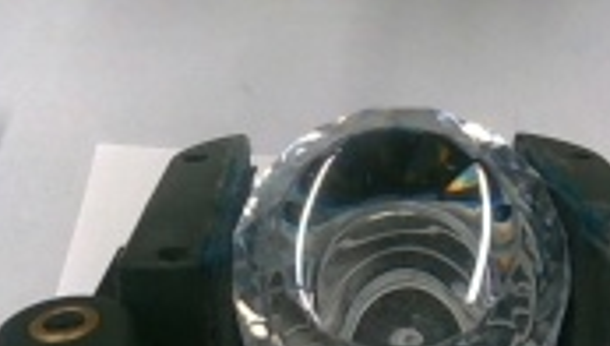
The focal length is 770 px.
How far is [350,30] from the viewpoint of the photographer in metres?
0.189

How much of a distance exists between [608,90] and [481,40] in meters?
0.031

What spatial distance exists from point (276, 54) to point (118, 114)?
4.0cm

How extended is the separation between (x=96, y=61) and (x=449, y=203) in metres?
0.136

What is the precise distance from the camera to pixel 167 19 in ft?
0.647

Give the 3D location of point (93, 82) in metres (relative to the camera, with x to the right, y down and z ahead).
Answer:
(-0.051, -0.021, 0.190)

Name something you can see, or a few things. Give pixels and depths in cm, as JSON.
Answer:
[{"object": "small white sheet", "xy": [125, 181], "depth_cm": 17.5}]

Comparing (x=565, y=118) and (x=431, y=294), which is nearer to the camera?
(x=431, y=294)

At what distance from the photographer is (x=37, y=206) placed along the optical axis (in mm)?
175

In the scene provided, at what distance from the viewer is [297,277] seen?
0.076m

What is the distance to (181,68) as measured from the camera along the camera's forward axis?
189 mm

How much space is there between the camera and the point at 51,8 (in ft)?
0.667

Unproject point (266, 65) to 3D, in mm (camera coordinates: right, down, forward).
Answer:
(-9, -25, 187)

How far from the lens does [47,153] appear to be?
181mm

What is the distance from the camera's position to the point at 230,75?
186mm

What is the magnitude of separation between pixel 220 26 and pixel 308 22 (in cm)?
2.2

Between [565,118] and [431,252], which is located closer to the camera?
[431,252]
